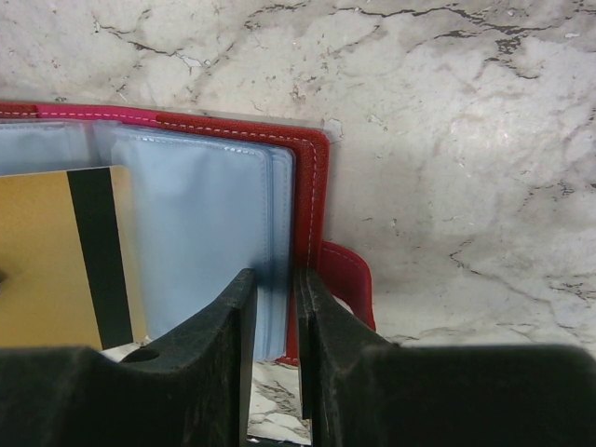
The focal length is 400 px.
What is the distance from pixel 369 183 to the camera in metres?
0.132

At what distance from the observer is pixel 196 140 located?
0.131m

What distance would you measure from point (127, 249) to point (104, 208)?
0.062 feet

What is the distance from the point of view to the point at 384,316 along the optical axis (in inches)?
6.16

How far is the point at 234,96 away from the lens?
0.128 m

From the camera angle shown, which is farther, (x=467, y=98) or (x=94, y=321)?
(x=94, y=321)

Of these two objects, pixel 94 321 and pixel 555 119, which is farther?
pixel 94 321

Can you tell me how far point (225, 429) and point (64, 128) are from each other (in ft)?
0.380

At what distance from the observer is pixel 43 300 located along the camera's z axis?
14.6 centimetres

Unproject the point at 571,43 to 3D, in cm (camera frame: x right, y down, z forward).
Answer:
(7.0, -4.6, 10.3)

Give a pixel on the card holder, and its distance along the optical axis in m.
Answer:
(312, 186), 0.134 m

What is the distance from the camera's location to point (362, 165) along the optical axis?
0.426ft

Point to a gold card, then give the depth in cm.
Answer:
(19, 251), 13.4 cm

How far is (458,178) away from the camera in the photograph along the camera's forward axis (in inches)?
4.92

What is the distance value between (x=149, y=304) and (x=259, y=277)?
0.053 m

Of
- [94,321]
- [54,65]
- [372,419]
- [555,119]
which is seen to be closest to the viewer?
[372,419]

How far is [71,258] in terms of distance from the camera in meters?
0.144

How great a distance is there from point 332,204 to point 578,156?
0.073m

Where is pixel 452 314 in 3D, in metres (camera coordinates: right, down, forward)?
(0.057, 0.034, 0.149)
